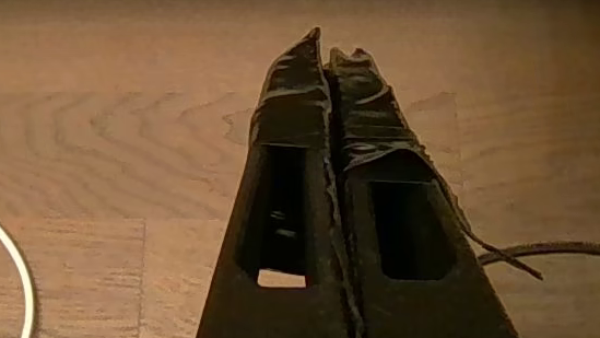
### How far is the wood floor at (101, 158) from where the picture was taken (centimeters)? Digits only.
72.1

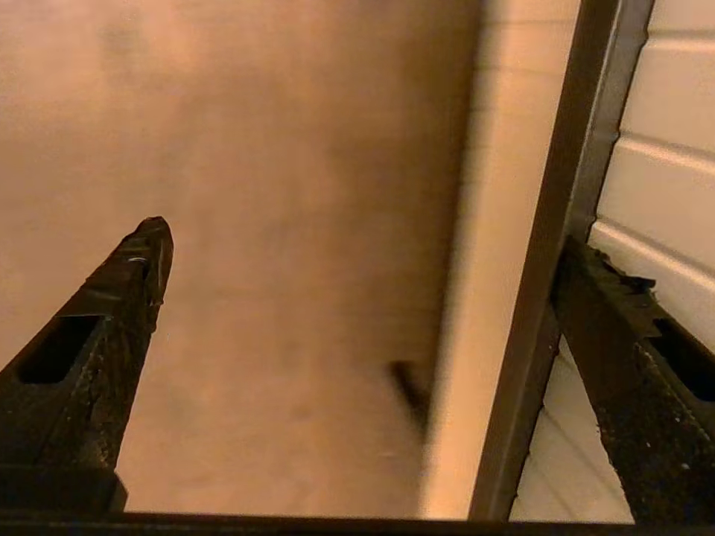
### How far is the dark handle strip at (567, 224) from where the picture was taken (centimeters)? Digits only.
20.3

